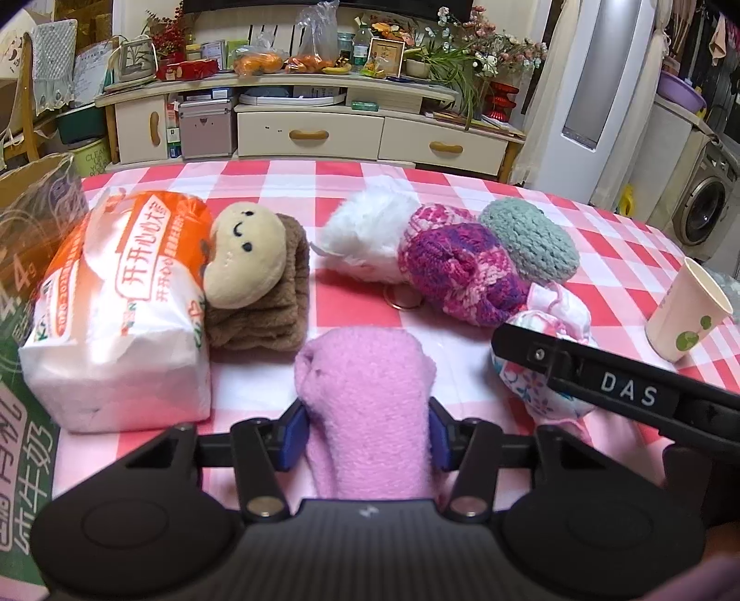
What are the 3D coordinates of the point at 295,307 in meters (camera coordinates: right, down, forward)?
(-0.034, -0.008, 0.159)

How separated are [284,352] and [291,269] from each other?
1.95 inches

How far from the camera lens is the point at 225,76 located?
87.1cm

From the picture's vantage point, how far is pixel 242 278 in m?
0.130

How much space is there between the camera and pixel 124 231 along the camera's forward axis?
121 millimetres

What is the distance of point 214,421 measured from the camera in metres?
0.148

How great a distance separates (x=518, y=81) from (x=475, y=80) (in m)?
0.310

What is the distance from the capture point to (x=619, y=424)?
0.176 m

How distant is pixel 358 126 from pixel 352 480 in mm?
1207

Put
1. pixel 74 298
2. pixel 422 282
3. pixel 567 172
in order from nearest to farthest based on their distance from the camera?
pixel 74 298 → pixel 422 282 → pixel 567 172

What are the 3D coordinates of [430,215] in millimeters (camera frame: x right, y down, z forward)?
(35, -61, 185)

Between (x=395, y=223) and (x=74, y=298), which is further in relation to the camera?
(x=395, y=223)

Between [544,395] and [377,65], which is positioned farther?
[377,65]

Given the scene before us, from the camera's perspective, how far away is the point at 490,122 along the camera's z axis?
1.156 m

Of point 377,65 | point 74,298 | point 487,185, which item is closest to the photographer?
point 74,298

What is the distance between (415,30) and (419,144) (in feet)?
1.765

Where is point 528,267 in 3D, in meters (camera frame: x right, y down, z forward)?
(0.117, -0.041, 0.230)

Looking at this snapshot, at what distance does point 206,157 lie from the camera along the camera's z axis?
1.047 meters

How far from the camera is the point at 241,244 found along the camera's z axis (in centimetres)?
13.0

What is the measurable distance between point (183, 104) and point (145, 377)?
1.226m

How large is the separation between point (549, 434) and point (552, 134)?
1410 millimetres

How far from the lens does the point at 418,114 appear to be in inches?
42.68

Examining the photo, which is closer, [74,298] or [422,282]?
[74,298]
